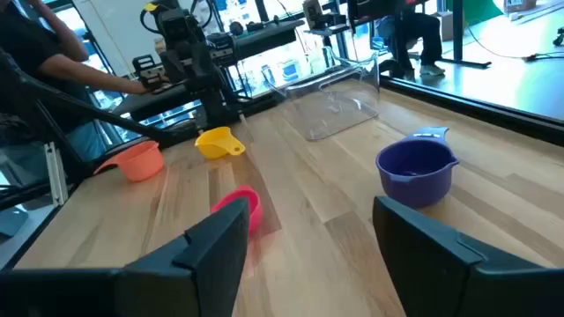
Still short of the dark purple-blue measuring cup at (x=416, y=162) after the jaws advance 0.4 m straight ahead?
No.

Should you shift left or right to be lined up with the dark purple-blue measuring cup at (x=416, y=162)? Reply in plain English.
Hmm, right.

The gripper must shift which way to line up with the red cup at (x=256, y=215), left or right? Reply in plain English.
I'm going with left.

From the camera's perspective on the wrist, up or down to point at the red cup at (x=256, y=215)? Reply in plain English.
Down from the camera's view.

Estimate the camera's range to the red cup at (x=256, y=215). Reply in plain English.
Maybe 0.334 m.

